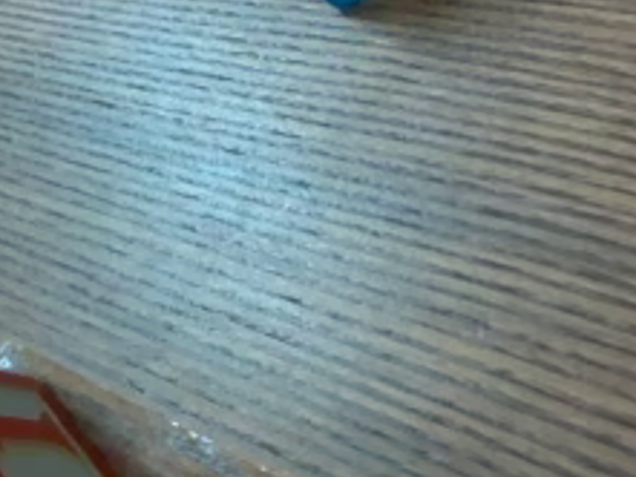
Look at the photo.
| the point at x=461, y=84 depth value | 13.6 centimeters |
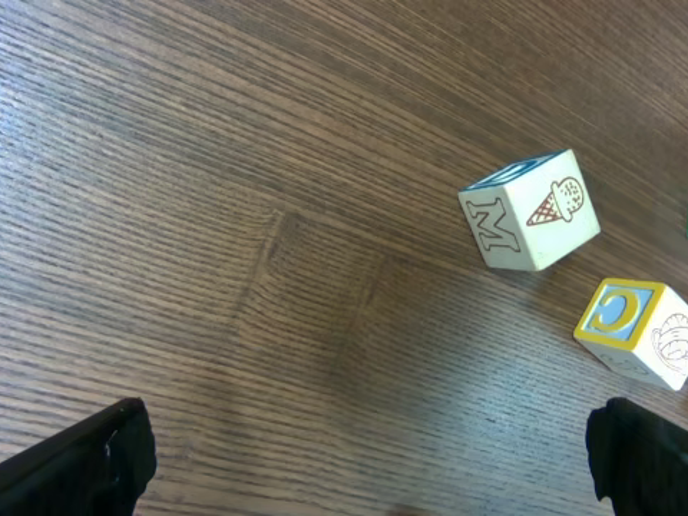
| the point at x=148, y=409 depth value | 13.9 centimeters |
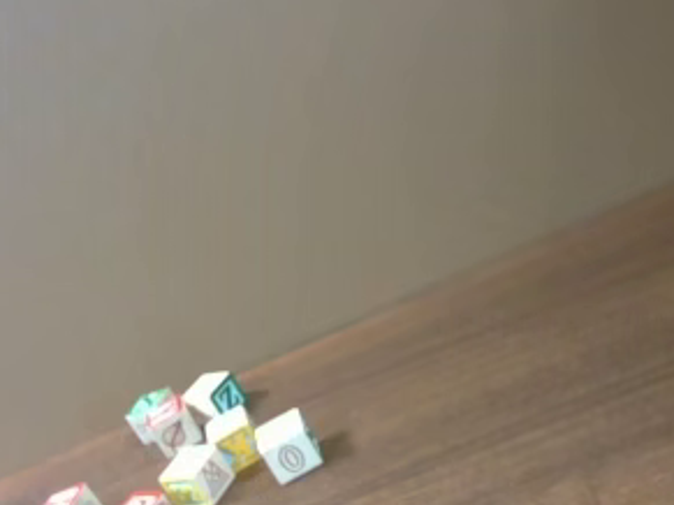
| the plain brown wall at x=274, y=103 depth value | 58.8 centimeters |
